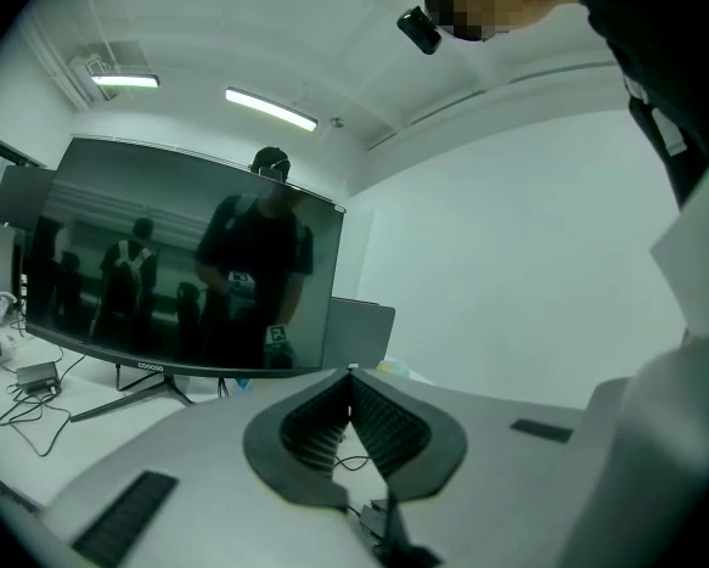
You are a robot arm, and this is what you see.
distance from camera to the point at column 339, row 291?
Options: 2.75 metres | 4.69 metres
2.75 metres
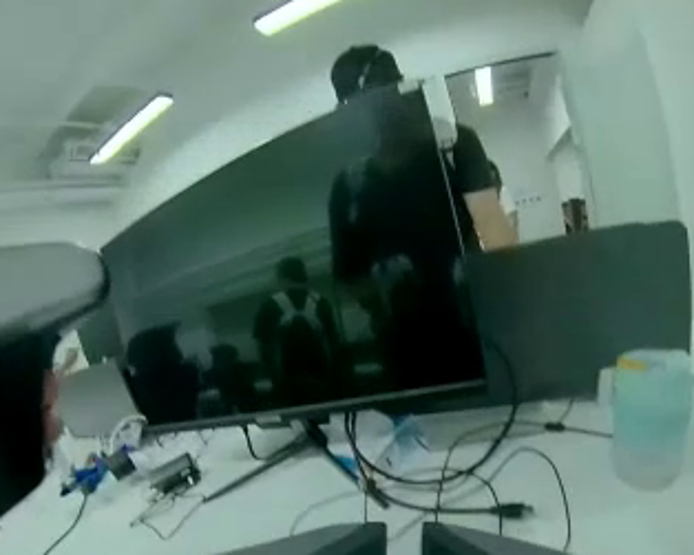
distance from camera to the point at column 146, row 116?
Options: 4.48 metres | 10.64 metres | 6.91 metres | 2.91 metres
2.91 metres
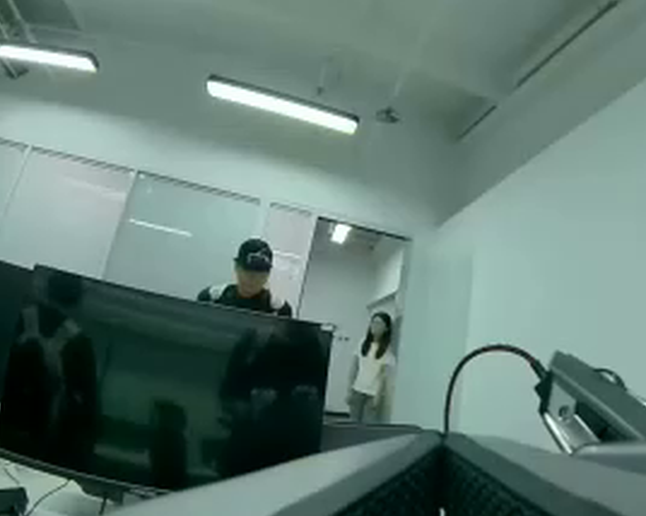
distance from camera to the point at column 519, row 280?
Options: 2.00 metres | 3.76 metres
2.00 metres
